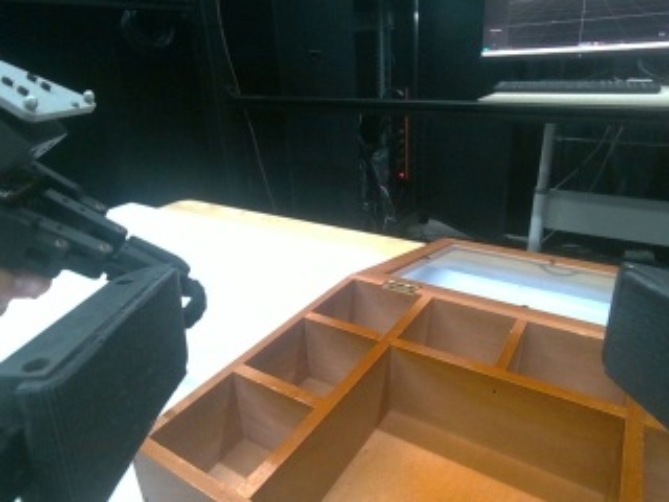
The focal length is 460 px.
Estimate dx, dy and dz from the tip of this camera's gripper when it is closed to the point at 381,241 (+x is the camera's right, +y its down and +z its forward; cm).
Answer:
(4.9, -1.8, 46.7)

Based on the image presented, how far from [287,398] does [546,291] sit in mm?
282

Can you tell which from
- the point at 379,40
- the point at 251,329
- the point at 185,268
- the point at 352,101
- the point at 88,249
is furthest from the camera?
the point at 379,40

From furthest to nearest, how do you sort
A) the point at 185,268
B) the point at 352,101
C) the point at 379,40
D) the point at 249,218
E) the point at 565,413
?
the point at 379,40 → the point at 352,101 → the point at 249,218 → the point at 185,268 → the point at 565,413

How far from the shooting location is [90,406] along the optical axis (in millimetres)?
63

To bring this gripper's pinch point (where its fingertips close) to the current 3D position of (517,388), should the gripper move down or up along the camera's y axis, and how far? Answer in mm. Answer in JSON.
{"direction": "down", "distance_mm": 62}

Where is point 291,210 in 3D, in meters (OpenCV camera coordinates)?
(-0.187, -0.180, 2.007)

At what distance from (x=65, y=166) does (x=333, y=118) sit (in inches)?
36.92

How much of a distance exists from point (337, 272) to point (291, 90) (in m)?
1.440

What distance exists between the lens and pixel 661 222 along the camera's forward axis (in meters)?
1.520

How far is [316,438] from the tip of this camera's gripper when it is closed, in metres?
0.127

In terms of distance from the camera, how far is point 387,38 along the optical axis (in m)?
1.873

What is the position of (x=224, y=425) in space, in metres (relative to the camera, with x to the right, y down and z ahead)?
(-0.059, 0.094, 0.245)

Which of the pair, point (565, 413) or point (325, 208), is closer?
point (565, 413)

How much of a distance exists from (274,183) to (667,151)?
155.2 centimetres

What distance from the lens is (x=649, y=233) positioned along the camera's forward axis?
1.555m

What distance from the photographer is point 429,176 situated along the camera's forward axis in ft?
6.819

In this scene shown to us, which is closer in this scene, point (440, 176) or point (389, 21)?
point (389, 21)

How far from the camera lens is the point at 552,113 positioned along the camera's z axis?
3.331ft

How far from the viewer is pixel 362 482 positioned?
0.233 m

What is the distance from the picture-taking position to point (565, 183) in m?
1.920

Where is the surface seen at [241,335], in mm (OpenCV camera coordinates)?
(-75, 69, 371)

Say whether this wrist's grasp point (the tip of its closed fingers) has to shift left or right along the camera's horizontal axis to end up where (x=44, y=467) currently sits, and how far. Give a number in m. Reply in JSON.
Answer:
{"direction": "left", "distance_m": 0.047}

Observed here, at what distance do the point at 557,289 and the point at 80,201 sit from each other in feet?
1.258

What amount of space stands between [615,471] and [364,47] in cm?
192.6

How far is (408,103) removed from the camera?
1.204 m

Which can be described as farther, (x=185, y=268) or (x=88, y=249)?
(x=185, y=268)
